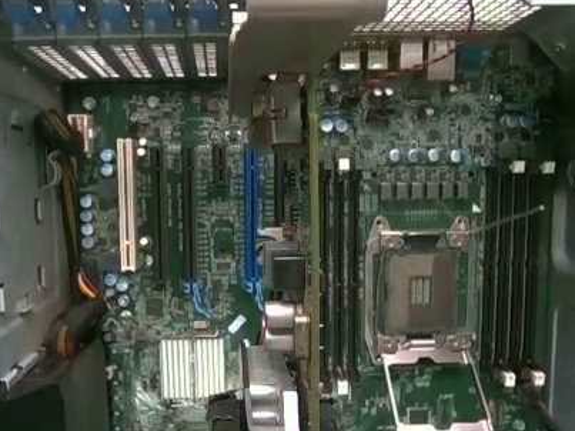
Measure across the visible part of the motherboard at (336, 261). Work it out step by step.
Physical span: about 31.5 cm
Edge pixels: (83, 261), (545, 261)
Span in the image = 545 - 83 = 462 px
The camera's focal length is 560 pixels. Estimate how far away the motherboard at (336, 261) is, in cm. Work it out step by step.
Distance from the camera = focal length * physical span / span in the image = 560 * 31.5 / 462 = 38.2 cm
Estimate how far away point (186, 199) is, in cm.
37.4
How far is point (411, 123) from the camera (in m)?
0.375
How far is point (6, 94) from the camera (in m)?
0.270
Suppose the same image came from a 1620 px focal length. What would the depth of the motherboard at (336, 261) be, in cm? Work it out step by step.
Distance from the camera = focal length * physical span / span in the image = 1620 * 31.5 / 462 = 110.5 cm
